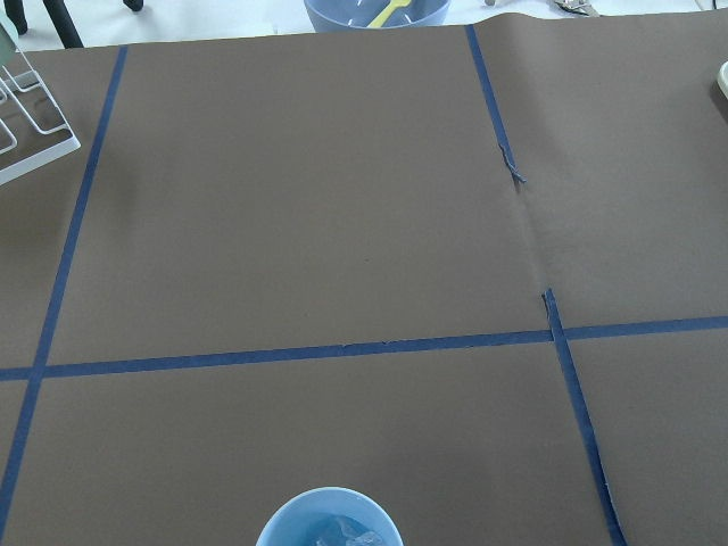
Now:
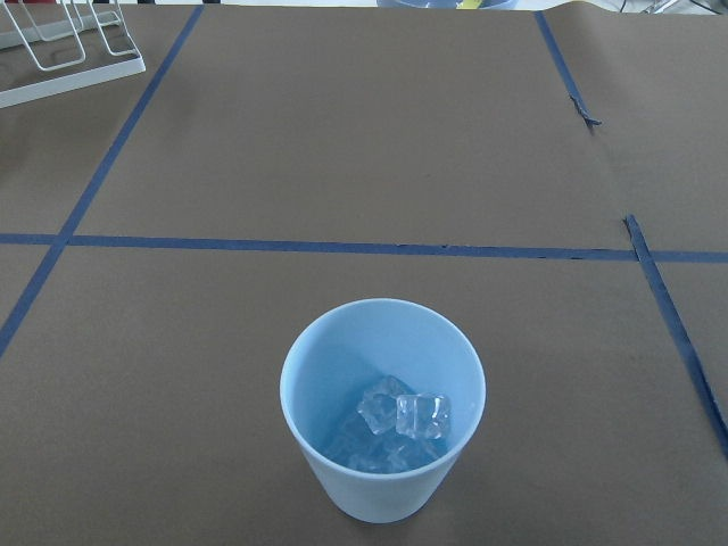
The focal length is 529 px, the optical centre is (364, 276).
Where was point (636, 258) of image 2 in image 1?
[551, 339]
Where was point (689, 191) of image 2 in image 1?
[602, 255]
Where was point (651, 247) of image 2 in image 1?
[564, 324]
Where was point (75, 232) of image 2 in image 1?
[48, 362]
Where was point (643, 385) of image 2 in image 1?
[550, 473]
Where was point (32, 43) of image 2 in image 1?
out of view
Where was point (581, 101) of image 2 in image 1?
[509, 150]
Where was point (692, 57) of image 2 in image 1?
[616, 79]
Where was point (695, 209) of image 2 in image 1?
[606, 276]
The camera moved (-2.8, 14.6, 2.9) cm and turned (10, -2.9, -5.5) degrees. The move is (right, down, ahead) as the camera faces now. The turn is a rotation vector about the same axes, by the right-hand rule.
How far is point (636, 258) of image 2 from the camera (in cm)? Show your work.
In image 1: (551, 339)
Lens distortion: small
With the camera's turn undone = (551, 339) rotated by (-10, 2.9, 5.5) degrees = (578, 458)
Disparity in y = 458 − 258 = 200 px
Pixels from centre = 458 − 276 = 182 px
Depth = (focal length × move down − pixels from centre × move ahead) / disparity = (529 × 14.6 − 182 × 2.9) / 200 = (7723.4 − 527.8) / 200 = 7195.6 / 200 = 36.0 cm
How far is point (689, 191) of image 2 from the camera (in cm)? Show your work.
In image 1: (602, 255)
Lens distortion: small
With the camera's turn undone = (602, 255) rotated by (-10, 2.9, 5.5) degrees = (635, 374)
Disparity in y = 374 − 191 = 183 px
Pixels from centre = 374 − 276 = 98 px
Depth = (focal length × move down − pixels from centre × move ahead) / disparity = (529 × 14.6 − 98 × 2.9) / 183 = (7723.4 − 284.2) / 183 = 7439.2 / 183 = 40.7 cm
